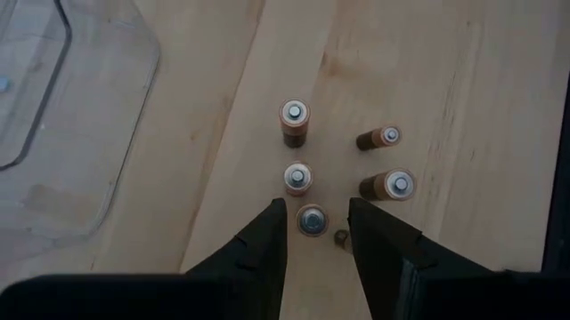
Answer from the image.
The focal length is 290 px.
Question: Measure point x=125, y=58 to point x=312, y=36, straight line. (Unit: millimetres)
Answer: Roughly 123 millimetres.

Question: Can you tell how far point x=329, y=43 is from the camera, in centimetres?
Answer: Roughly 18.4 centimetres from the viewpoint.

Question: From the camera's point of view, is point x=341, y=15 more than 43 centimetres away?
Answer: no

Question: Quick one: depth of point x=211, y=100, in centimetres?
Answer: It's about 18.1 centimetres away.

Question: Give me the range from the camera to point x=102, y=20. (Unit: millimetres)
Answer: 192 millimetres from the camera.

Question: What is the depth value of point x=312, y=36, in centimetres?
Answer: It's about 18.5 centimetres away.

